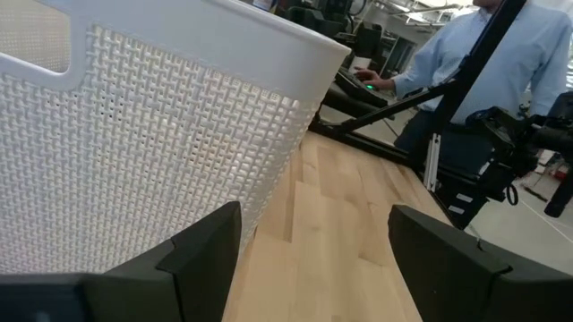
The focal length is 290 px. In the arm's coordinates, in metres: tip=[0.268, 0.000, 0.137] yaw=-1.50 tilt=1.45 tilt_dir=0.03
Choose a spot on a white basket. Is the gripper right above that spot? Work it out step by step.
White basket: pixel (152, 134)
Where the gripper would land: below the image
Error right in the image: about -0.077 m
Error up in the image: about 0.043 m
Image right, in the arm's axes = (cos(yaw), sin(yaw)) = (cos(-1.50), sin(-1.50)) = (0.071, -0.997)
Image up, in the arm's axes = (-sin(yaw), cos(yaw)) = (0.997, 0.071)
Move = error right * image right + error up * image up = -0.077 * (0.071, -0.997) + 0.043 * (0.997, 0.071) = (0.037, 0.080) m
Goal = tip + move = (0.268, 0.000) + (0.037, 0.080) = (0.305, 0.080) m
Length of the move = sqrt(0.037^2 + 0.080^2) = 0.088 m
Lined up (within 0.02 m)? 0.088 >= 0.02, so no
